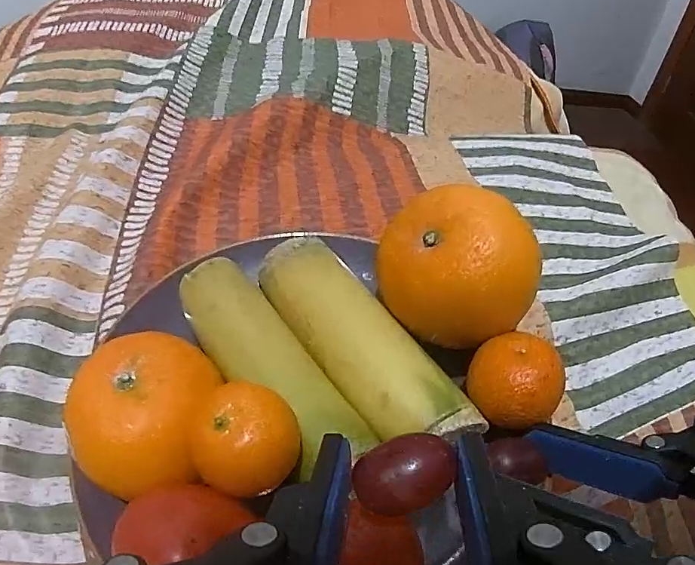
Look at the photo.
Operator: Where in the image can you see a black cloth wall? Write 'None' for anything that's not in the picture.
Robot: None
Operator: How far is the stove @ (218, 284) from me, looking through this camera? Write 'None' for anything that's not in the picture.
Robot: None
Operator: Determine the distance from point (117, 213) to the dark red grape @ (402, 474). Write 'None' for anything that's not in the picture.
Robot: 22.3 centimetres
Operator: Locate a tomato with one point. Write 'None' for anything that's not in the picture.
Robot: (176, 523)
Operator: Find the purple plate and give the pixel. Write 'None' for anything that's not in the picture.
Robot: (146, 315)
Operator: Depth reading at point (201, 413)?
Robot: 12.5 centimetres
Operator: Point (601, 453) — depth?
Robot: 12.5 centimetres
